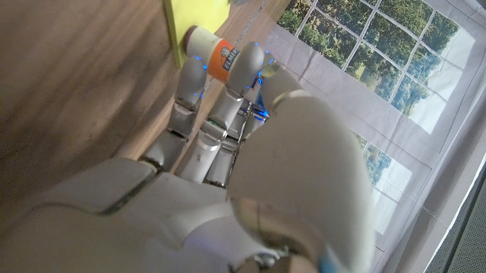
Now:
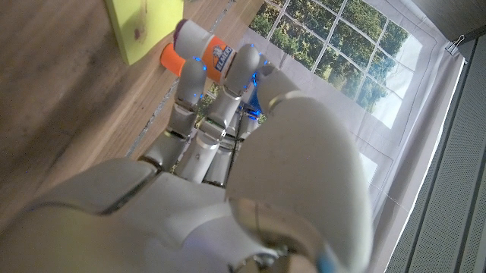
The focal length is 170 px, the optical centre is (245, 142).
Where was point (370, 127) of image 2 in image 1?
[406, 131]
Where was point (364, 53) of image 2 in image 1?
[403, 49]
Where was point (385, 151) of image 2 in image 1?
[422, 158]
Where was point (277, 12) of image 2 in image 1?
[307, 7]
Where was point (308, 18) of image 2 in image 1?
[341, 12]
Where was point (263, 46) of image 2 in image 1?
[291, 43]
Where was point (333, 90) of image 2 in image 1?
[366, 90]
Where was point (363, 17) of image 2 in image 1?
[404, 9]
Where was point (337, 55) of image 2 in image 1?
[372, 52]
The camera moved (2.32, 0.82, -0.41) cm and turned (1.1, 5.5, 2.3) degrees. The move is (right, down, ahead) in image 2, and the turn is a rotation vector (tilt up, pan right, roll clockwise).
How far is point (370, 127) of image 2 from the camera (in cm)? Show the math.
Match in image 1: (406, 131)
Lens distortion: small
Without the rotation = (406, 131) rotated by (-1.1, -5.5, -2.3) degrees = (377, 129)
Disparity in x = 377 - 370 = 7 px, too small to triangulate
Depth ≈ 64.5 cm
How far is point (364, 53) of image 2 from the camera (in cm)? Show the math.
Match in image 1: (403, 49)
Lens distortion: small, but non-square pixels can throw off triangulation
Depth ≈ 65.7 cm
